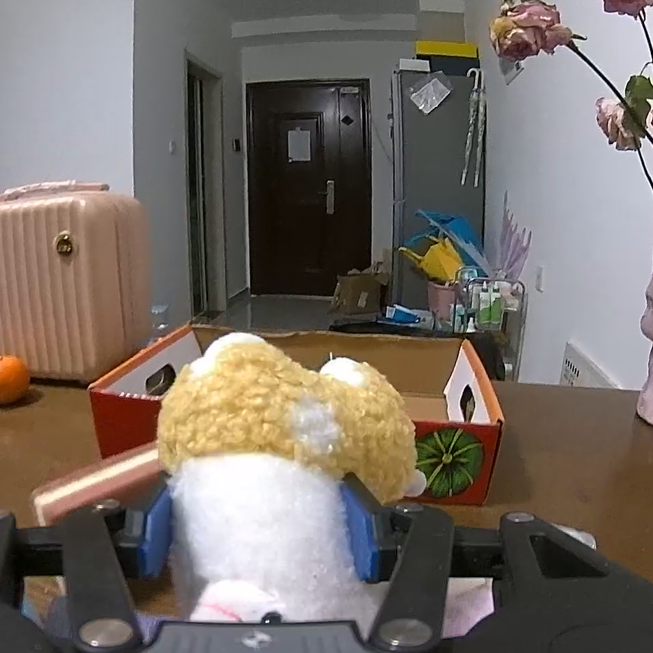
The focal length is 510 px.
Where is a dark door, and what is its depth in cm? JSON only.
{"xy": [305, 186], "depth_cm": 460.8}
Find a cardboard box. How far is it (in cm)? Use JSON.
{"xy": [477, 439], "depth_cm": 33.3}
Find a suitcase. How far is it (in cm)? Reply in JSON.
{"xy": [39, 286], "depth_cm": 57.2}
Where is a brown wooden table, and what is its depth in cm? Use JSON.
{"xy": [597, 485], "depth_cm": 35.8}
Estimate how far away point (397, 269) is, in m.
2.994
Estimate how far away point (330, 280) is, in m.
4.835
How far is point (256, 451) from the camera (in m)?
0.126
